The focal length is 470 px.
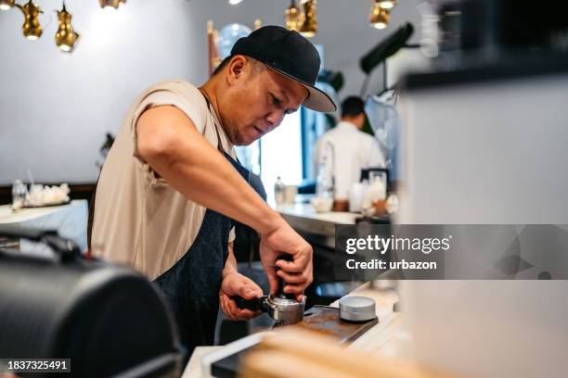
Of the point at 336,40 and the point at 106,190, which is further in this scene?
the point at 336,40

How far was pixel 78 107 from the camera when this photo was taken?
251 inches

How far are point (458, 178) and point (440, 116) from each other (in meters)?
0.06

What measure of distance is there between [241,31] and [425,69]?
16.8ft

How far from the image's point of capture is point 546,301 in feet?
1.67

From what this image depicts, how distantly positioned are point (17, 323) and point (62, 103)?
6.62 m

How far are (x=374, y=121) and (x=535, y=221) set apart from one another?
5506 millimetres

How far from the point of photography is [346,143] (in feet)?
14.1

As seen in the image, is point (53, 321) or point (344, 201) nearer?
point (53, 321)

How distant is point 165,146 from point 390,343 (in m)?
0.72

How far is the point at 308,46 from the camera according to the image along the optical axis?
4.97 feet

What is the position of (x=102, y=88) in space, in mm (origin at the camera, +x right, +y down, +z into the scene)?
(-2475, -1373, 6438)

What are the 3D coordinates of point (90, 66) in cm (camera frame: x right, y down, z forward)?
(-262, -167, 640)

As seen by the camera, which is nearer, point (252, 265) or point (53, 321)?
point (53, 321)

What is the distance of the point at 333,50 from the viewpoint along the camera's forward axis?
7078mm

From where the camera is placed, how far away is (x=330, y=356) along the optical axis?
1.37 feet

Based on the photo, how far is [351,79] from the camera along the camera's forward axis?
23.5ft

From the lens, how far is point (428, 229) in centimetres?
50

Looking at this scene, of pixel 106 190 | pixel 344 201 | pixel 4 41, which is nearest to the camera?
pixel 106 190

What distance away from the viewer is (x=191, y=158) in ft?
3.45

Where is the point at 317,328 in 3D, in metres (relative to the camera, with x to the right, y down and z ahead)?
(0.09, 0.36, 1.22)

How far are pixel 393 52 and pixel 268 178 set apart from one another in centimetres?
260

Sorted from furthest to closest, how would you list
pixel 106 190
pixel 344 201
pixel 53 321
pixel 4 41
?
pixel 4 41 → pixel 344 201 → pixel 106 190 → pixel 53 321
